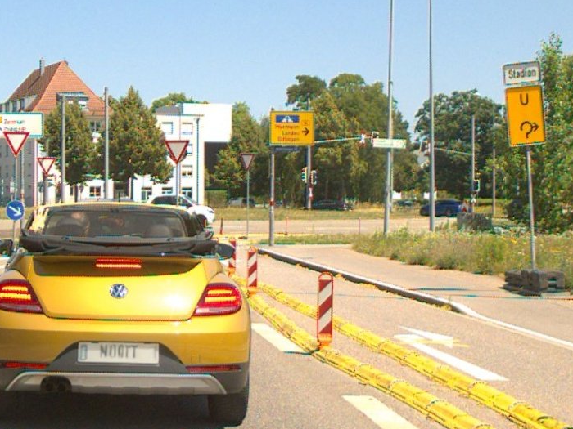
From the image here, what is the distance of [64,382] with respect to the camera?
26.3 feet

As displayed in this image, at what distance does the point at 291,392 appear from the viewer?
34.4 ft

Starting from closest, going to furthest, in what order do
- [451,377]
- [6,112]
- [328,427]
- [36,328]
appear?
[36,328] < [328,427] < [451,377] < [6,112]

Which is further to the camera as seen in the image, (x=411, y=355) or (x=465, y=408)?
(x=411, y=355)

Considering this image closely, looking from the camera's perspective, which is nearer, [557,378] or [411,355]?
[557,378]

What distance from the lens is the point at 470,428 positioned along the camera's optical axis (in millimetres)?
8865

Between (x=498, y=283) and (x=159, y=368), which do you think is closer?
(x=159, y=368)

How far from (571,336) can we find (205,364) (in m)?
8.61

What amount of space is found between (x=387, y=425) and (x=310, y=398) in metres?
1.12

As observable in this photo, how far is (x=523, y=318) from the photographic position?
1801 centimetres

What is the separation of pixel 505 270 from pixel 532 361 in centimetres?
1242

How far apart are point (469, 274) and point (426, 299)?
15.5 feet

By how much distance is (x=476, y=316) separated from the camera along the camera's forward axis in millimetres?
18241

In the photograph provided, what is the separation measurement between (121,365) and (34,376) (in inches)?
21.3

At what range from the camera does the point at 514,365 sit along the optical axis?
41.7 feet

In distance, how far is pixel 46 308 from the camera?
8007mm

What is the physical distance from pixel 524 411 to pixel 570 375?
2.52m

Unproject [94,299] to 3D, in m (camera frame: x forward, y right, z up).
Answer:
(8.02, -1.17, -0.50)

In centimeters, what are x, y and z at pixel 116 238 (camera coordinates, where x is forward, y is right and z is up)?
(943, -122, -16)

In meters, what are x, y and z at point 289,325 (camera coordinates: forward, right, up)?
(15.53, 0.02, -1.24)

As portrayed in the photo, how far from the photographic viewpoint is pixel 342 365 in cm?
1221

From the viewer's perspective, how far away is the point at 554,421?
9061 mm

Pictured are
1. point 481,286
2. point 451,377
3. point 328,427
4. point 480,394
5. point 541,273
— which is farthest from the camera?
point 481,286
